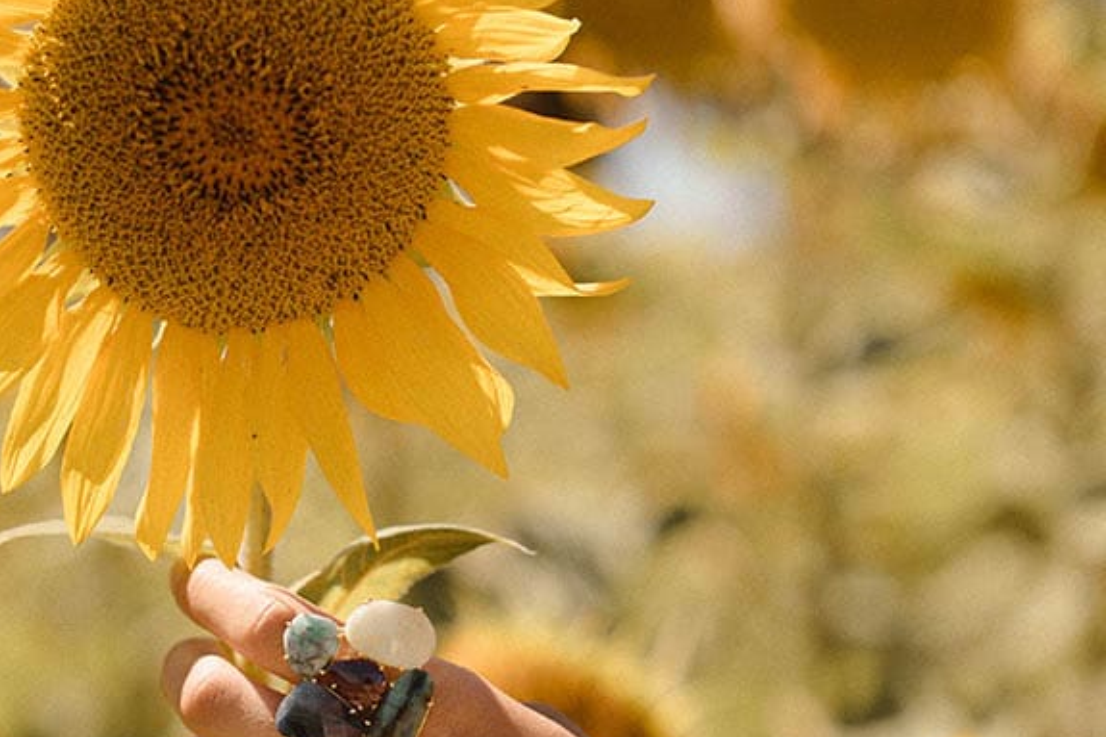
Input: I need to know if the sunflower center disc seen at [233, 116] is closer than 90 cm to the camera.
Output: Yes.
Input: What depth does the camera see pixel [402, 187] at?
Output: 61.6 cm.
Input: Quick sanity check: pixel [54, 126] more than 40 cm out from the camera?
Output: Yes.
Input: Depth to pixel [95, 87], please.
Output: 60.5 cm.
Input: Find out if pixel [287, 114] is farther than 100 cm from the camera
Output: No.
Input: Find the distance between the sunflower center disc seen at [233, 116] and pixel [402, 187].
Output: 4.0 cm.
